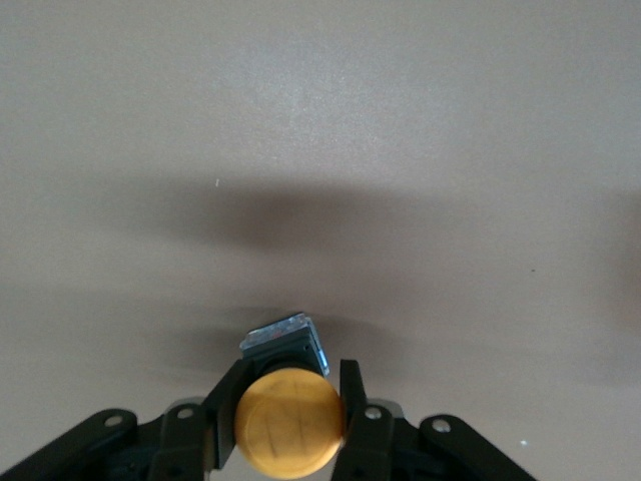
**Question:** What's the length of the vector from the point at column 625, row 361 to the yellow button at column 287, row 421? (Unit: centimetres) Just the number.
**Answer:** 20.3

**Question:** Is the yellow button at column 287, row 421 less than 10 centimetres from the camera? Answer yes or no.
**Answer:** no

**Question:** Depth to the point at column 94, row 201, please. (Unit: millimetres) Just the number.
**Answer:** 190

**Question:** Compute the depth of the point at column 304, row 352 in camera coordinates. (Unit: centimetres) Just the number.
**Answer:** 17.4

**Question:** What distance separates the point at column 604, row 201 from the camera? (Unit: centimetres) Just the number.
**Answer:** 19.9

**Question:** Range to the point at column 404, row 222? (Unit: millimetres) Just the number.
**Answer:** 198

